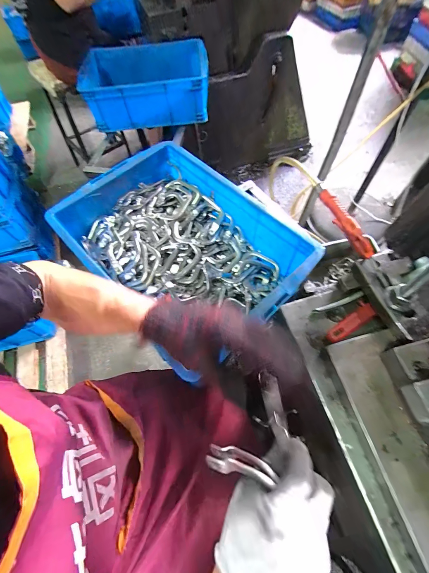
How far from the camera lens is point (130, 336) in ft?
4.077

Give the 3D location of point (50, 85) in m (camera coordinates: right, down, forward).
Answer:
(-0.865, -1.057, 1.368)

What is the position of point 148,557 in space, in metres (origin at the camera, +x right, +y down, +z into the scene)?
(-0.093, 0.381, 0.364)

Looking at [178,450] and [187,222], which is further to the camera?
[187,222]

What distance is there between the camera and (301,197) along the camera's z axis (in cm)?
120.6

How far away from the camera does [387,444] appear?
1.018 ft

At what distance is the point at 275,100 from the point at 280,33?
0.954 feet

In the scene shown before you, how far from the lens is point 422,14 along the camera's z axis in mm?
1776

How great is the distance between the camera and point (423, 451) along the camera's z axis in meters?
0.307

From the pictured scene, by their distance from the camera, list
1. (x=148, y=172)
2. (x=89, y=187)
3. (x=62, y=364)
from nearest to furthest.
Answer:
1. (x=89, y=187)
2. (x=148, y=172)
3. (x=62, y=364)

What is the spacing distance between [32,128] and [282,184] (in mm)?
2147

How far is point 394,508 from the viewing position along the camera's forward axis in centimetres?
30.4

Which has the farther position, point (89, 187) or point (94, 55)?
point (94, 55)

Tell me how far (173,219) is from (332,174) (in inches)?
65.83

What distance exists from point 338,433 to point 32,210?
4.279ft

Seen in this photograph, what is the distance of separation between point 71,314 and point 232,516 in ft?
0.963

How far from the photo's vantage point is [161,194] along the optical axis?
24.29 inches

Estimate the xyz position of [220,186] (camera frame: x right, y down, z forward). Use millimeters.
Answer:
(13, -222, 576)

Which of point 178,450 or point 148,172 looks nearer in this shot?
point 178,450

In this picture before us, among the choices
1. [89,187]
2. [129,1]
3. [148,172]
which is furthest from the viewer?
[129,1]

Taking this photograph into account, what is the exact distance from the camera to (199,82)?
957 mm

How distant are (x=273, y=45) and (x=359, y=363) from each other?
4.876 ft

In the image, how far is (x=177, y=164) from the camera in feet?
2.218
